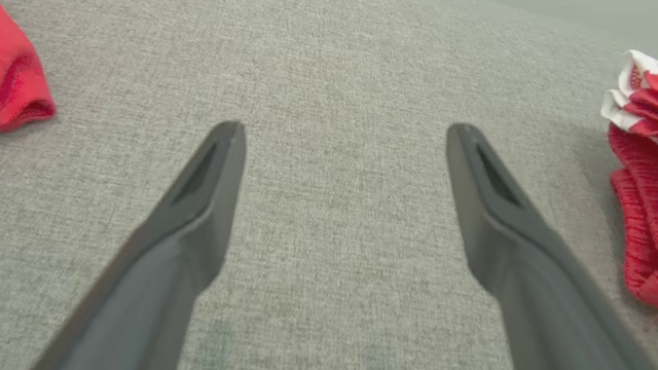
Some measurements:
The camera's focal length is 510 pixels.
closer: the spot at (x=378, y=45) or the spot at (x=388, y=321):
The spot at (x=388, y=321)
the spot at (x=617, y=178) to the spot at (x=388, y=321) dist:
12.8 cm
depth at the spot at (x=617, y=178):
22.0 cm
